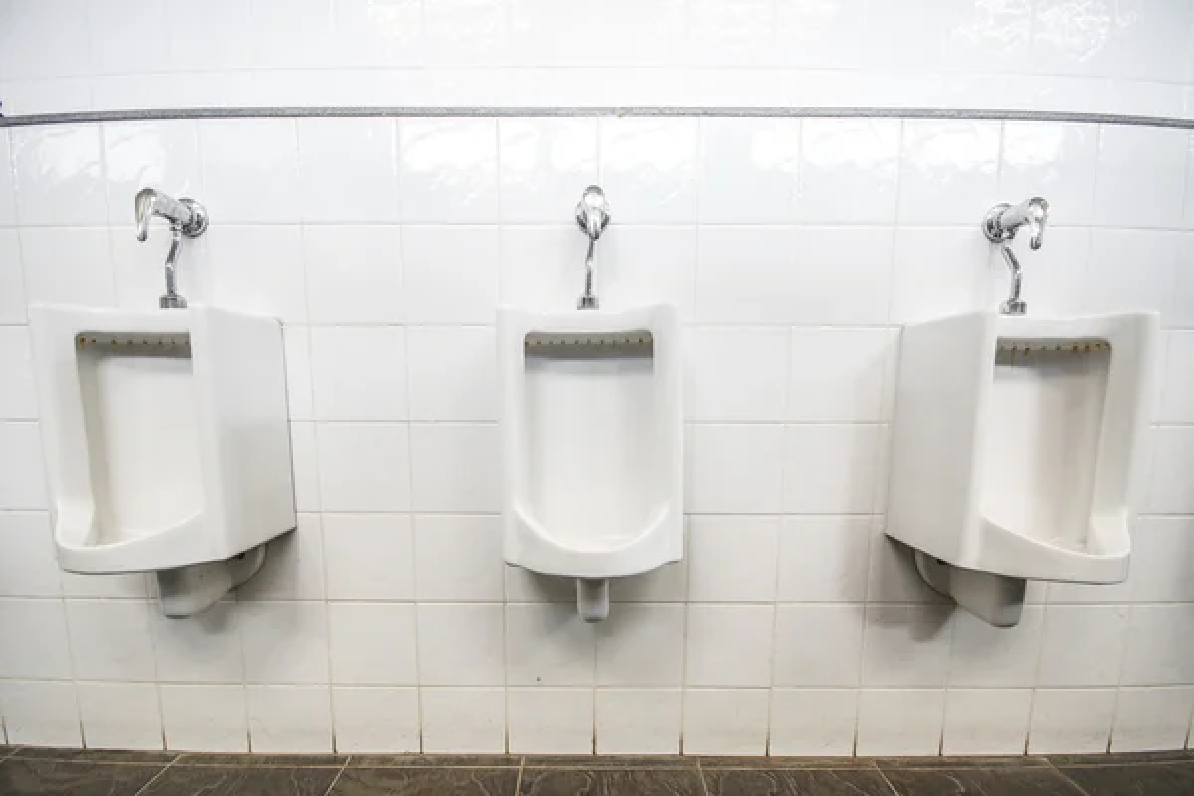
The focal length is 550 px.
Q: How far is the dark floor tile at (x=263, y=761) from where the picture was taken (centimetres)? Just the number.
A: 122.4
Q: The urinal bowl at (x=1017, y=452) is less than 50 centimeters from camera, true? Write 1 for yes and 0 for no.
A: 0
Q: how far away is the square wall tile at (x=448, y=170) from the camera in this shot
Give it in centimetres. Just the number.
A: 113.2
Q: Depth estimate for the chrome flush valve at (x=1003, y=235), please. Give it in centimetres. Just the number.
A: 112.4
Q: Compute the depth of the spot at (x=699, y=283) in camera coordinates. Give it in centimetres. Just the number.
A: 115.1
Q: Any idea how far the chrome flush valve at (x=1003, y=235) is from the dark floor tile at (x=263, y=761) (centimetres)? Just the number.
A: 193.9
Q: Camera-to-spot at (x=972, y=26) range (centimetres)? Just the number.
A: 115.1
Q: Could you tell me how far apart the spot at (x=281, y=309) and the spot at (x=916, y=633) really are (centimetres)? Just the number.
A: 154.0
